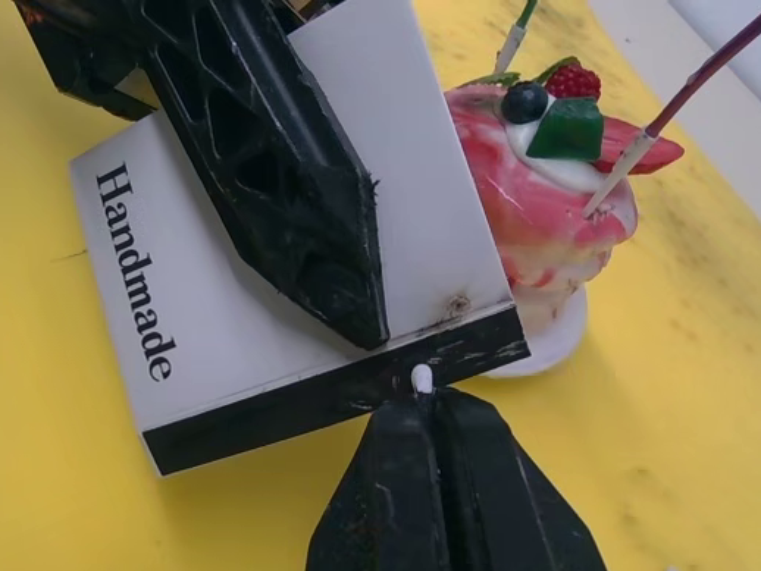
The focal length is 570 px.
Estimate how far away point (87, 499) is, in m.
0.149
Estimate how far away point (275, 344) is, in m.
0.122
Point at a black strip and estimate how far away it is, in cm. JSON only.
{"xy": [488, 344], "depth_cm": 11.1}
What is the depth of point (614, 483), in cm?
22.6
